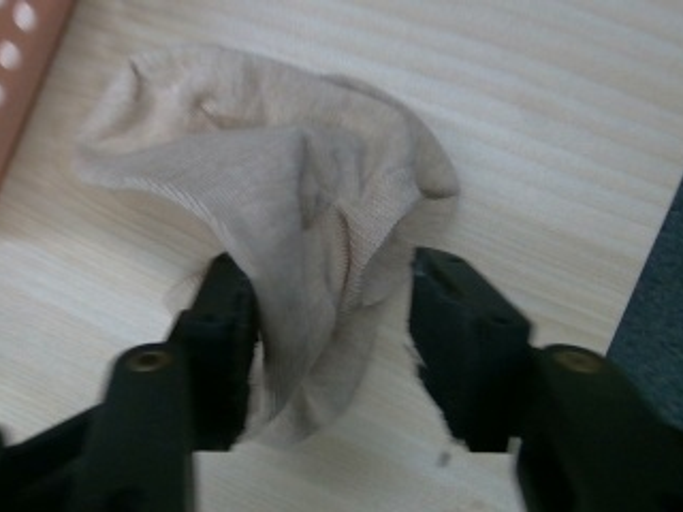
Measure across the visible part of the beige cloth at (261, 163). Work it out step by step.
Physical size ≈ 12.3 cm
Endpoints: (186, 48), (372, 334)
Size in the image = √((372 − 186)² + (334 − 48)²) = 341 px
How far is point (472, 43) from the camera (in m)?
0.171
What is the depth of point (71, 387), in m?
0.183
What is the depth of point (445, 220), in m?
0.170
